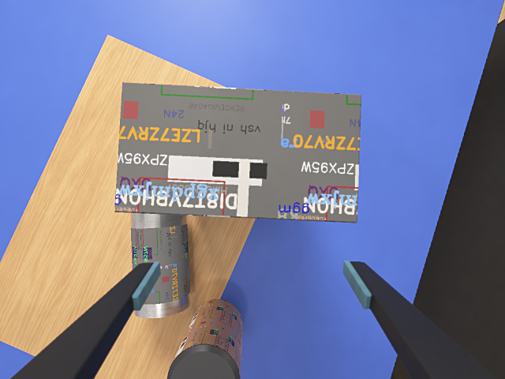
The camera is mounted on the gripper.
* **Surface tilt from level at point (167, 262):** 29 degrees
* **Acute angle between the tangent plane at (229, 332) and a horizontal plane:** 90 degrees
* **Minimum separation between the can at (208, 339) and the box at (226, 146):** 12.3 cm
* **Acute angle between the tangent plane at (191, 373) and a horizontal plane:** 0 degrees
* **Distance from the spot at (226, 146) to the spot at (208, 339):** 19.8 cm
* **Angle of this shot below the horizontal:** 88 degrees
